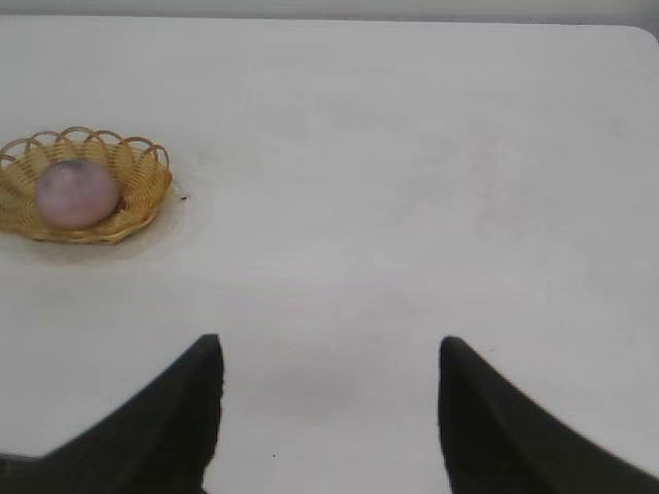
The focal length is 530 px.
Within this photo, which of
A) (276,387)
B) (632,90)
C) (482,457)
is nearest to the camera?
(482,457)

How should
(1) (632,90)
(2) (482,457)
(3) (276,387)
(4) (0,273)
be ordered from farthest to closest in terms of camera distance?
(1) (632,90)
(4) (0,273)
(3) (276,387)
(2) (482,457)

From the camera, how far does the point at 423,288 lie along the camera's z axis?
1.281 feet

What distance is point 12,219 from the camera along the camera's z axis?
0.421 metres

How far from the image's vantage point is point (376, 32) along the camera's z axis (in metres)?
0.620

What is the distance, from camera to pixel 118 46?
0.623 meters

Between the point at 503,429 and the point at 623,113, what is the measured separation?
512 mm

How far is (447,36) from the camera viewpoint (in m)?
0.607

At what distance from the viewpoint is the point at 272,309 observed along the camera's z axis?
1.266 ft

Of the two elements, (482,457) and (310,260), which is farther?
(310,260)

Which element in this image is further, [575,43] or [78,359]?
[575,43]

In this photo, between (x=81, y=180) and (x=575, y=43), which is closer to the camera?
(x=81, y=180)

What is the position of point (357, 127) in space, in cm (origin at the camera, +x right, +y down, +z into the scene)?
(2.4, -10.6, 51.3)

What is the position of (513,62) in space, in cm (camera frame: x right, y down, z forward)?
(19.3, -18.5, 56.8)

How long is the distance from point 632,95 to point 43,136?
1.889ft

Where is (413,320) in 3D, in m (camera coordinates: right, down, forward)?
(0.057, 0.060, 0.374)

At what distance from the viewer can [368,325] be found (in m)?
0.373

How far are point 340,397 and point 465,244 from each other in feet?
0.519

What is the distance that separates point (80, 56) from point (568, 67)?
541mm

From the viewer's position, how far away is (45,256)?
426mm

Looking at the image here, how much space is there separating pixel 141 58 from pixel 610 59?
512mm

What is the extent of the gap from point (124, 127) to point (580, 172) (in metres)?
0.429

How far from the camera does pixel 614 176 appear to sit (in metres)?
0.455
